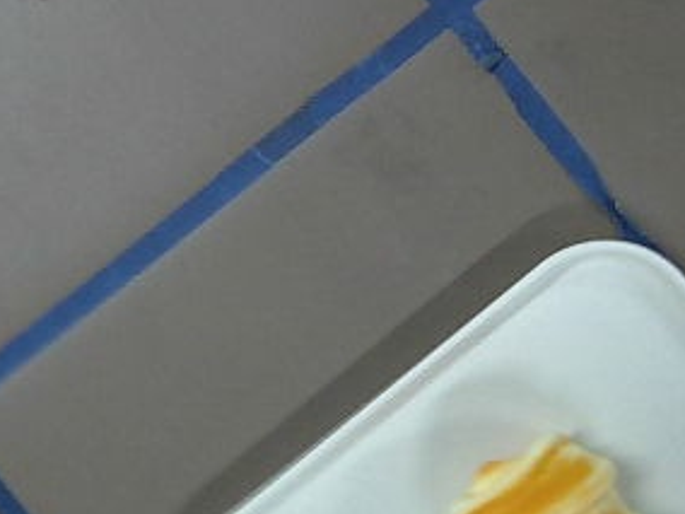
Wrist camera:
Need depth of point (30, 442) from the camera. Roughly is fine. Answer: 16 in.
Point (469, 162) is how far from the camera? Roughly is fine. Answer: 15 in.
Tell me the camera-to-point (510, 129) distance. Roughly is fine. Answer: 15 in.
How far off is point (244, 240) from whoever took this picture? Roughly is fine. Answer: 16 in.
